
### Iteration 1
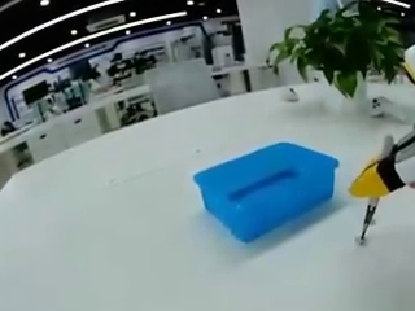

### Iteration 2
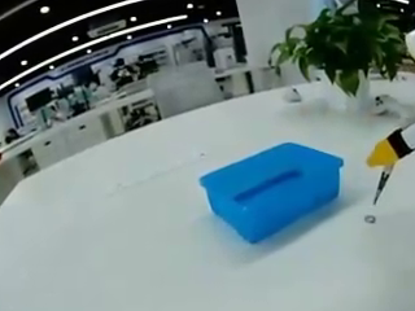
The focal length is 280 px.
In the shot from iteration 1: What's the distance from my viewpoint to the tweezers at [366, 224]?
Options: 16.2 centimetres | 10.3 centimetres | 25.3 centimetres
25.3 centimetres
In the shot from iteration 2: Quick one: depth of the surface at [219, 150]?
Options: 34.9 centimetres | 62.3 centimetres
62.3 centimetres
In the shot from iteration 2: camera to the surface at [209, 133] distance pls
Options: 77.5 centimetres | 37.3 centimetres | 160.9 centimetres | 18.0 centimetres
77.5 centimetres
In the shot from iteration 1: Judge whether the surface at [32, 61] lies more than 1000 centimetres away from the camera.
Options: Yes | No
No
